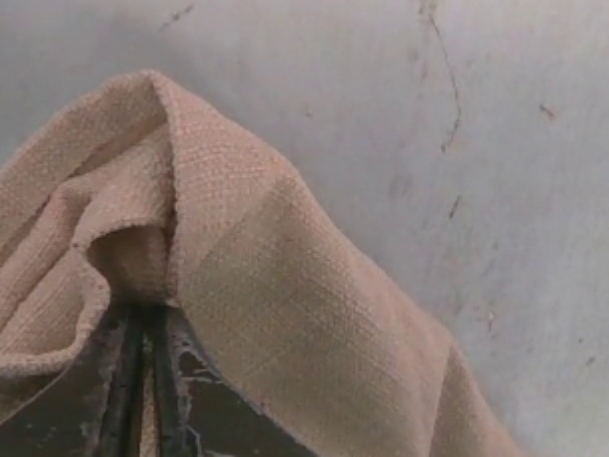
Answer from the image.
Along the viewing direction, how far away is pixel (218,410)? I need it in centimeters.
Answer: Estimated at 9.5 centimeters.
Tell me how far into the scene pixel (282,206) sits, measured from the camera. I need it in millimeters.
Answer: Approximately 158 millimeters.
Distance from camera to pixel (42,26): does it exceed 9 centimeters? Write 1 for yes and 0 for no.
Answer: 1
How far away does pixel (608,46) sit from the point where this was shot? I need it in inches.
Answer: I'd say 9.5 inches.
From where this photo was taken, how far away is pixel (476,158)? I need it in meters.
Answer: It's roughly 0.217 meters from the lens.
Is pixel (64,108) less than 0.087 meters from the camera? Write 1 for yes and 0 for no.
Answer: 0
